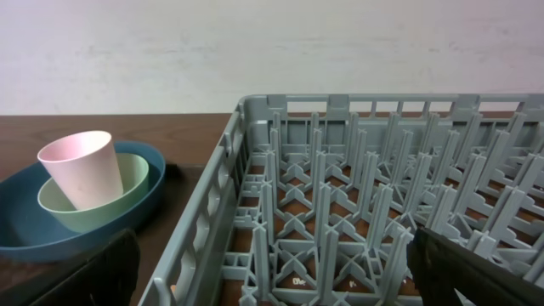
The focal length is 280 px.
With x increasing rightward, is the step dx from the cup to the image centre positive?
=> yes
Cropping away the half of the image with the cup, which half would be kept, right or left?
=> right
